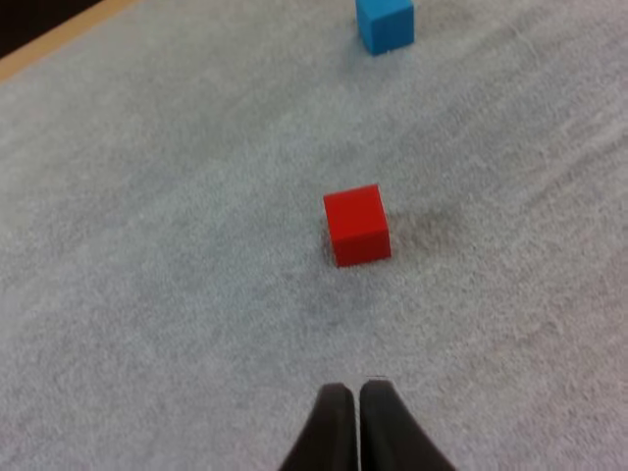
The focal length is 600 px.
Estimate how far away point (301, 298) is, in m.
0.412
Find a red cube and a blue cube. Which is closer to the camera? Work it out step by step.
Red cube: at (356, 224), depth ≈ 39.1 cm
Blue cube: at (385, 24), depth ≈ 49.9 cm
Compare the depths: 39.1 < 49.9
Closer: red cube
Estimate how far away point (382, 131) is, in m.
0.479
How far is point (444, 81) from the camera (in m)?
0.497
